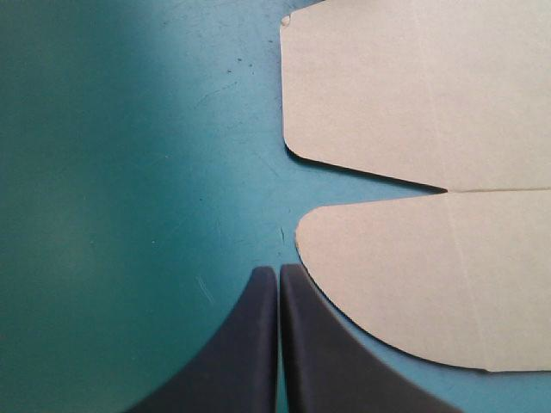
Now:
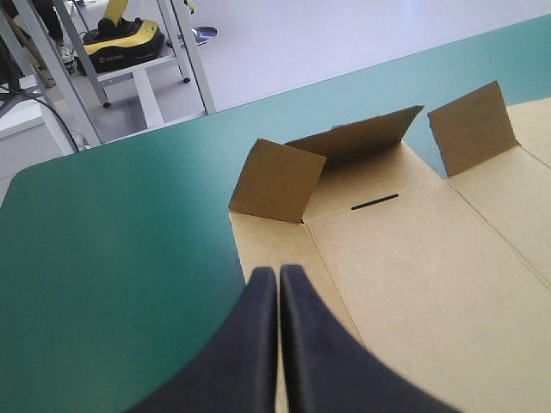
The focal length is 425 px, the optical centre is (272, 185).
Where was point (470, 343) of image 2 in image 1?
[454, 124]
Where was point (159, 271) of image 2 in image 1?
[57, 32]
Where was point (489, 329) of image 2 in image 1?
[480, 108]
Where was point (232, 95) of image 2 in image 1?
out of view
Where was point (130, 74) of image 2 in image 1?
out of view
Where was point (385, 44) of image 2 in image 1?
out of view
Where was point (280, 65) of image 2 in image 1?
out of view
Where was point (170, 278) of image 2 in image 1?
[71, 41]
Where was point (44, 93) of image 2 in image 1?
out of view
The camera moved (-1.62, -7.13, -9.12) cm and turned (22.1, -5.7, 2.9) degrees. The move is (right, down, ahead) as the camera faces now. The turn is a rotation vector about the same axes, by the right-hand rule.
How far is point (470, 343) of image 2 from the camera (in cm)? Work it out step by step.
In image 1: (454, 124)
Lens distortion: small
With the camera's turn undone = (454, 124) rotated by (-22.1, 5.7, -2.9) degrees = (511, 281)
Disparity in y = 281 - 343 = -62 px
Pixels from centre = 281 - 185 = 96 px
Depth = (focal length * move down - pixels from centre * move ahead) / disparity = (425 * (-7.13) - 96 * (-9.12)) / (-62) = (-3030.25 - (-875.52)) / (-62) = -2154.73 / (-62) = 34.8 cm
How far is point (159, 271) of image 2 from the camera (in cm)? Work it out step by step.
In image 1: (57, 32)
Lens distortion: small
With the camera's turn undone = (57, 32) rotated by (-22.1, 5.7, -2.9) degrees = (115, 214)
Disparity in y = 214 - 271 = -57 px
Pixels from centre = 214 - 185 = 29 px
Depth = (focal length * move down - pixels from centre * move ahead) / disparity = (425 * (-7.13) - 29 * (-9.12)) / (-57) = (-3030.25 - (-264.48)) / (-57) = -2765.77 / (-57) = 48.5 cm
